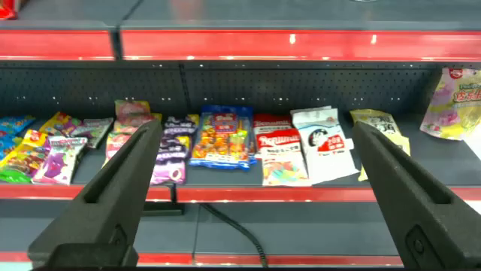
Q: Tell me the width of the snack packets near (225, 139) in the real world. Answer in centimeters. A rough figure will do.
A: 16
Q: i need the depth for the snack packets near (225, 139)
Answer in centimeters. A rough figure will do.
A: 70
